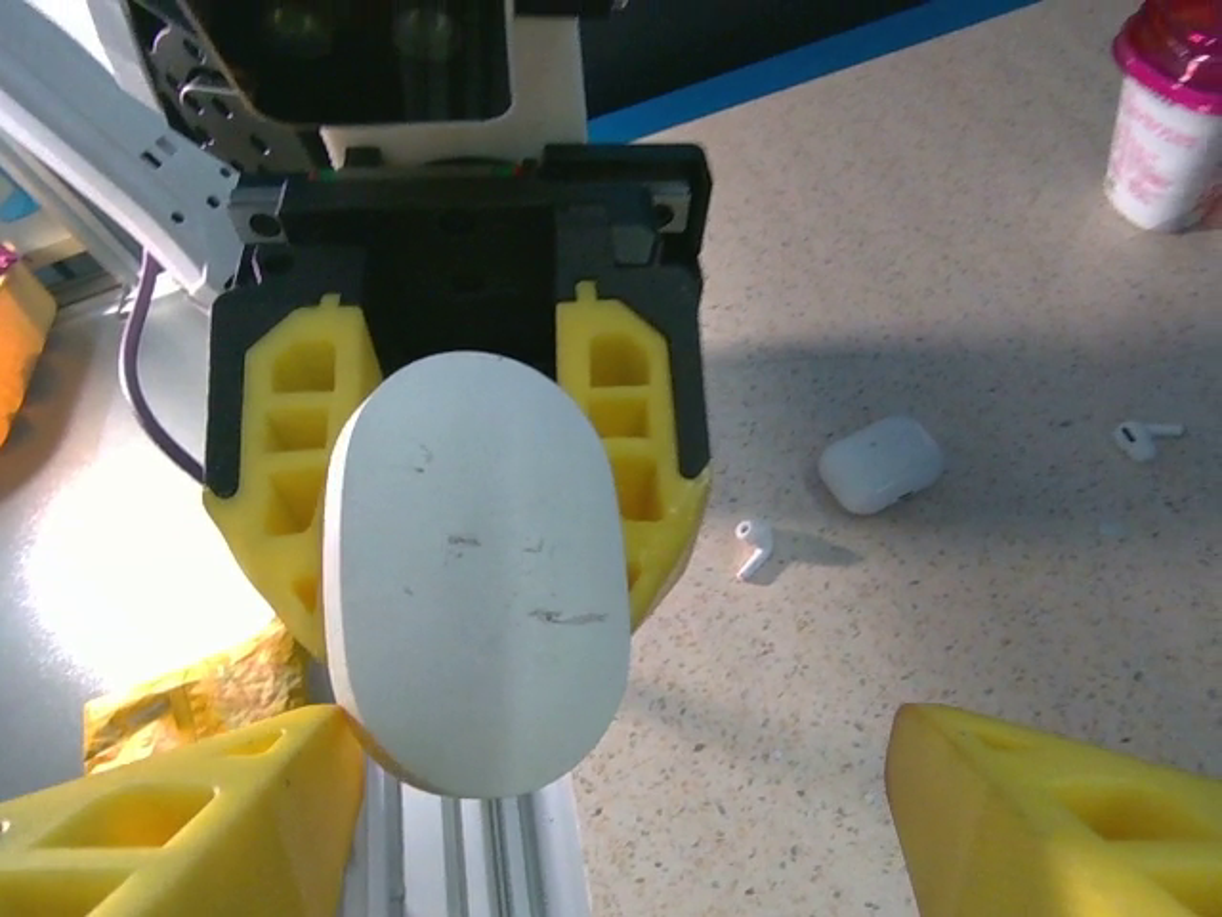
[request] Jaw opening for the charging case?
A. 3.4 cm B. 5.6 cm C. 2.1 cm D. 9.2 cm
[reply] A.
[request] What is the real-world size of the charging case at its longest?
A. 8.5 cm B. 23.5 cm C. 14.1 cm D. 5.1 cm
[reply] D.
[request] Looking at this photo, is the charging case or the pink-lidded cup farther from where the picture was taken?
A. the pink-lidded cup B. the charging case
[reply] A.
[request] Let me know the depth of the wireless bluetooth earbuds.
A. 20.4 cm B. 39.4 cm C. 10.6 cm D. 76.0 cm
[reply] B.
